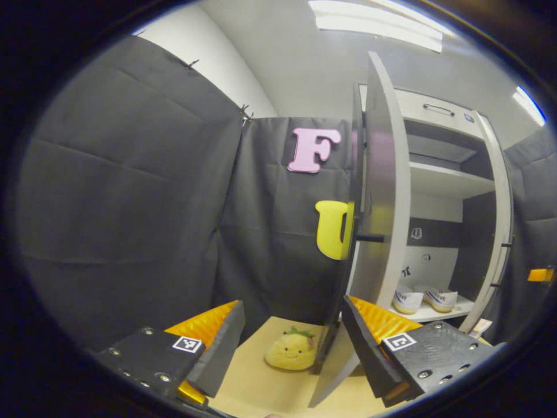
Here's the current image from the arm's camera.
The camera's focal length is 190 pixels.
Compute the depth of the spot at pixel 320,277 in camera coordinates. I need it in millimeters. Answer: 895 mm
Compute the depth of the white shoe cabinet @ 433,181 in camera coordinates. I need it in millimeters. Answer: 446 mm
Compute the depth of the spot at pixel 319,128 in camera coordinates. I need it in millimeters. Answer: 1069 mm
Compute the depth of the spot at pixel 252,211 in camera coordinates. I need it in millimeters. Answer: 1063 mm
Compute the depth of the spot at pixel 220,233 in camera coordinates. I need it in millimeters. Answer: 1083 mm
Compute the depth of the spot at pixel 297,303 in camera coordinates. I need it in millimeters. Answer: 903 mm
